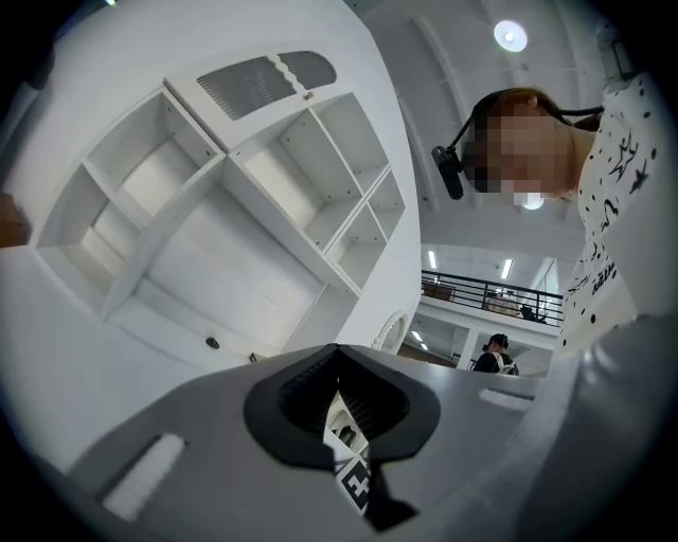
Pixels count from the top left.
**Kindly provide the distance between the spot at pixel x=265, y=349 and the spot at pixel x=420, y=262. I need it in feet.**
6.3 ft.

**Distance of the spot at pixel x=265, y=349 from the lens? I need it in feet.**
2.2 ft.

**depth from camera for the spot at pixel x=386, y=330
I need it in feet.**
4.7 ft.

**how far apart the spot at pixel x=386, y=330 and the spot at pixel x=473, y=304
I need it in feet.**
11.4 ft.

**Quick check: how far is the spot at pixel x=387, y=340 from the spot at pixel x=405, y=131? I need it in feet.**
7.5 ft.

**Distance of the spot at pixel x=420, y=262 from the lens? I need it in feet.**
6.3 ft.

